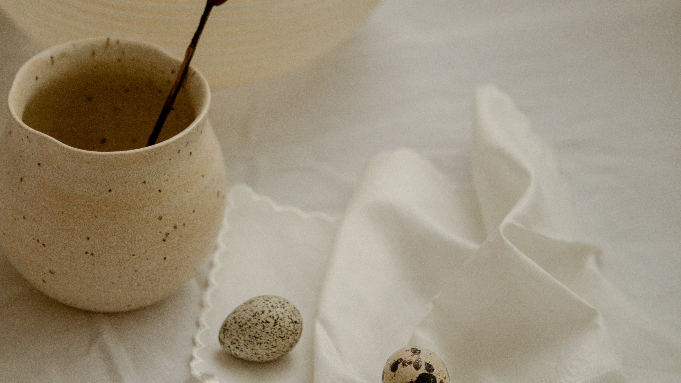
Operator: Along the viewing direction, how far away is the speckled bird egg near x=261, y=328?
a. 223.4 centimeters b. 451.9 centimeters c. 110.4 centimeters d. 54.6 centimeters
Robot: d.
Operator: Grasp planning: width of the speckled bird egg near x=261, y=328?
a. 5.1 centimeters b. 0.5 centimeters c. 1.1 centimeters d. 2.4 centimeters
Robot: d.
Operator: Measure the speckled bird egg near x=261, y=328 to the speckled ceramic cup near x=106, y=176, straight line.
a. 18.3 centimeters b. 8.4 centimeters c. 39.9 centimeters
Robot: b.
